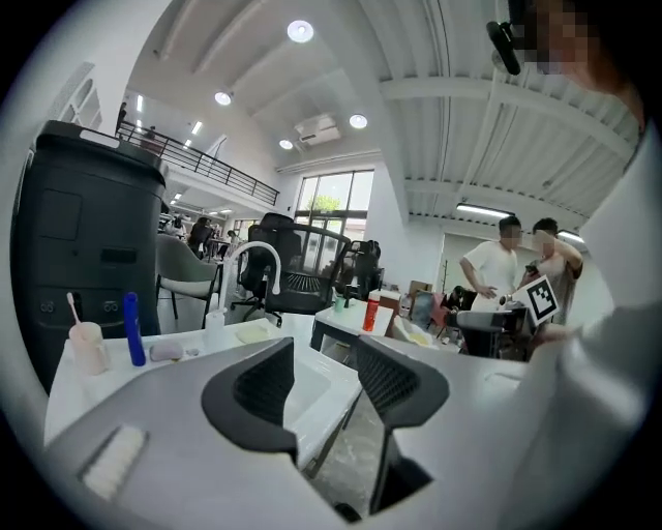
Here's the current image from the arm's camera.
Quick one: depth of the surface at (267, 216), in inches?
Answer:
54.9 inches
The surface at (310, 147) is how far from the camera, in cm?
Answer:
572.0 centimeters
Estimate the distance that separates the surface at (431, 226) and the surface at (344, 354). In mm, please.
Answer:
4640 millimeters
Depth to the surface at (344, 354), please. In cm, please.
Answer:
107.5 centimeters
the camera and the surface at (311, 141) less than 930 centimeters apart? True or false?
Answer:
true
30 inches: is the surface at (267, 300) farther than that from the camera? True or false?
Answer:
true
